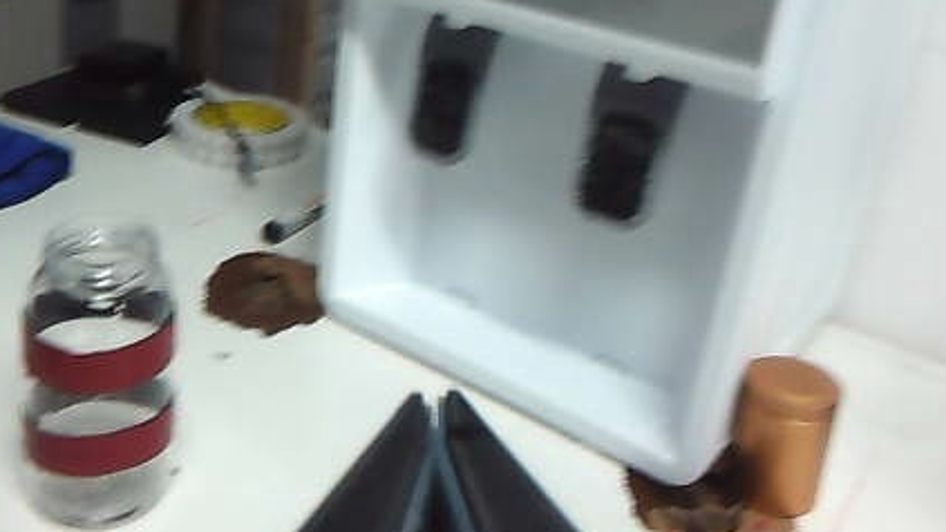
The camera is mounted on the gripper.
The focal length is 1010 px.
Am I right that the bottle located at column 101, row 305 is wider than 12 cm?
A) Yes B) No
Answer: B
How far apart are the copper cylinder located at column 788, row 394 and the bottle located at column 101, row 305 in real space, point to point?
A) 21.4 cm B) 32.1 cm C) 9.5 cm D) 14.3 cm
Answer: B
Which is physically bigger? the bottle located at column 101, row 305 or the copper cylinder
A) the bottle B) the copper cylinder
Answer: A
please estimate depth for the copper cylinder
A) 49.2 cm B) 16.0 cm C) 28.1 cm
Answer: A
